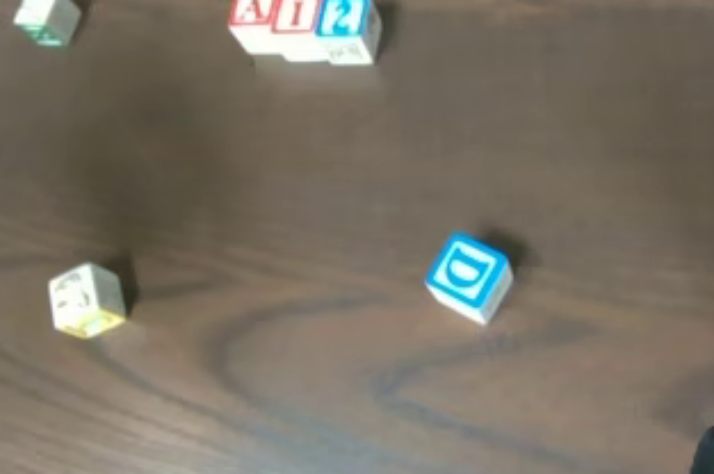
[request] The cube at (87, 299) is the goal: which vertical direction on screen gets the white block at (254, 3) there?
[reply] down
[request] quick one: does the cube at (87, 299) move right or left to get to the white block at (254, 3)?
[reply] right
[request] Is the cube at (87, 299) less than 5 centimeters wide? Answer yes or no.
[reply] yes
